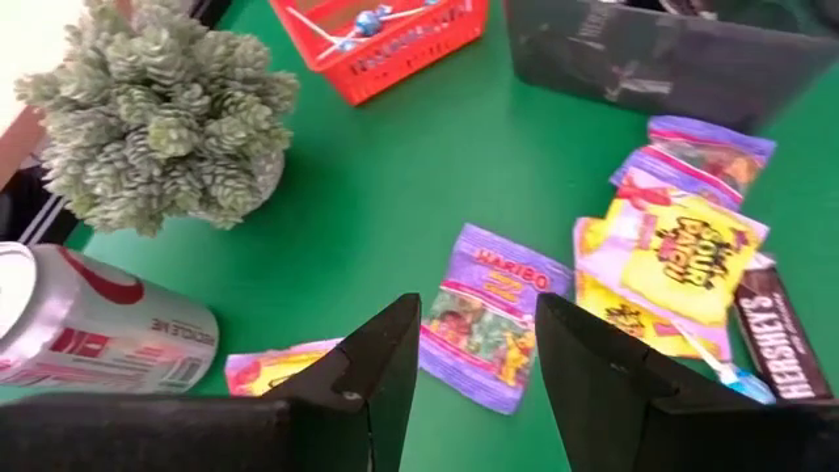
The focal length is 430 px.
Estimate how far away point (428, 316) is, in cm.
26.4
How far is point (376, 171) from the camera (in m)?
0.320
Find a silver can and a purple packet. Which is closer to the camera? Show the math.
Silver can: at (102, 333), depth ≈ 20.2 cm
Purple packet: at (479, 327), depth ≈ 25.3 cm
Depths: 20.2 < 25.3
Closer: silver can
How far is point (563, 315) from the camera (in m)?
0.089
